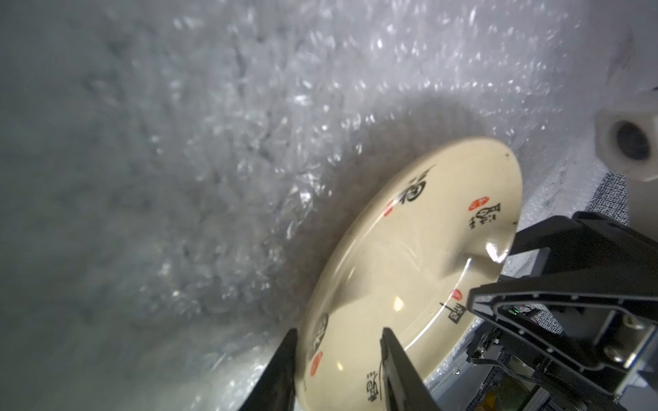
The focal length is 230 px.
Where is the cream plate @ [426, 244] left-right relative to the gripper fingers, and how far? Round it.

It comes to 0.05 metres right.

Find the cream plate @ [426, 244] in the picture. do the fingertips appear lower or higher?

The fingertips are lower in the picture.

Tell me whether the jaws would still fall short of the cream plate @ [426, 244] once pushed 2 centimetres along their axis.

Yep

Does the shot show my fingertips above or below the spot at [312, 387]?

In the shot, the fingertips are above the spot at [312, 387].

